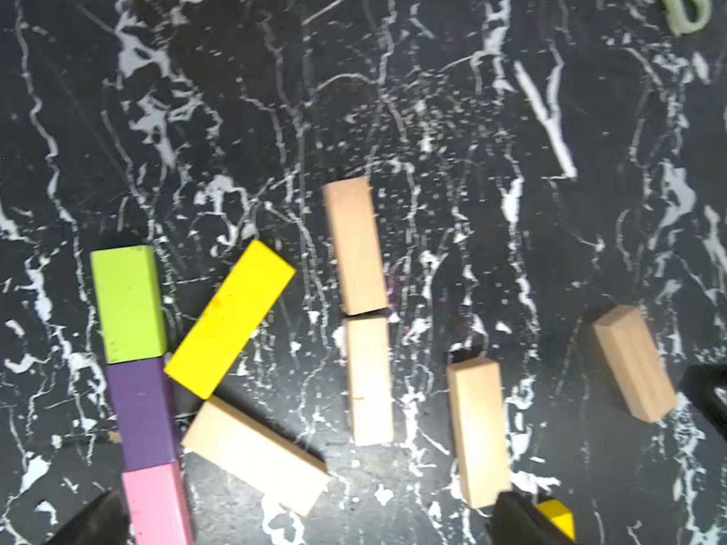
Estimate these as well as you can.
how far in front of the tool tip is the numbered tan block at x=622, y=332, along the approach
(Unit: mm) Close to 154 mm.
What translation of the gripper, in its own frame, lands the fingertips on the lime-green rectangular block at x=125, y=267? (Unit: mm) Move 106 mm left, 9 mm up and 135 mm forward.
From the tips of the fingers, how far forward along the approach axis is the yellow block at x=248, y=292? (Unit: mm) 137 mm from the fingertips.
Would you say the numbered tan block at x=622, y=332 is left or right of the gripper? I'm going with right.
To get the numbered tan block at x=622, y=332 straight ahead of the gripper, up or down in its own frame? In the end effector's frame, pointing straight at the numbered tan block at x=622, y=332 requires the gripper to move down.
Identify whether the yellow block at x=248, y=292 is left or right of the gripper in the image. For the yellow block at x=248, y=292, it's left.
